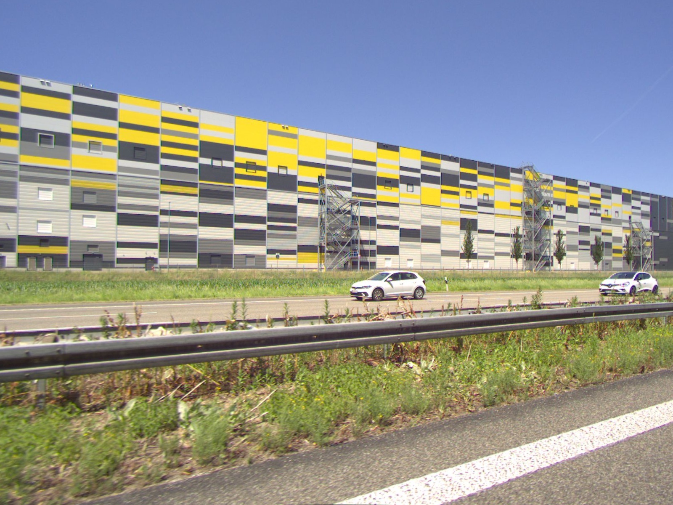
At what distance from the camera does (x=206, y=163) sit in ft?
248

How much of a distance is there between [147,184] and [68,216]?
12.5 m

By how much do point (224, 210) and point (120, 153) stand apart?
1889 cm

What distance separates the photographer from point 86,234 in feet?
217

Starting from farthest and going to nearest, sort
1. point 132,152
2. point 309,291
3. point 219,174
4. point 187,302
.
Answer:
point 219,174 > point 132,152 > point 309,291 > point 187,302

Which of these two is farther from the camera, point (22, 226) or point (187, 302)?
point (22, 226)

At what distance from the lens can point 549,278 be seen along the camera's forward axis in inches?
1678

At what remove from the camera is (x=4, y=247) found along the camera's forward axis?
61.3 metres

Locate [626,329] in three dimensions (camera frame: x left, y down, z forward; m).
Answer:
(-5.97, 1.52, 8.44)

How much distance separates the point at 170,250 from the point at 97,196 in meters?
13.6

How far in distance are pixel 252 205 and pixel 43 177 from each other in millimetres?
32532

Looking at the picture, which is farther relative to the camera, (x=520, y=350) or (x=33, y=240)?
(x=33, y=240)

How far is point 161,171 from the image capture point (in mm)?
71870

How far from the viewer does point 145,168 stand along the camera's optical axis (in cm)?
7069

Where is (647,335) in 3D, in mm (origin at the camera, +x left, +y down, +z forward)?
(-5763, 1475, 7587)

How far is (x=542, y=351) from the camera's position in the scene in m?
6.05

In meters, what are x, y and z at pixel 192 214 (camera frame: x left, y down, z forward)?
(25.50, -6.48, 74.09)

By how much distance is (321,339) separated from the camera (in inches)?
197

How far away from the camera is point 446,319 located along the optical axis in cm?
593

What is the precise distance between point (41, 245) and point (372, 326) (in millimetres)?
73575

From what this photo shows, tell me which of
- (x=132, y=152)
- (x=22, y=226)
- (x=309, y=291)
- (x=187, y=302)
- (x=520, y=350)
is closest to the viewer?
(x=520, y=350)

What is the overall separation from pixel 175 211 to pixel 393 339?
73.6 meters

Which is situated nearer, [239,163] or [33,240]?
[33,240]
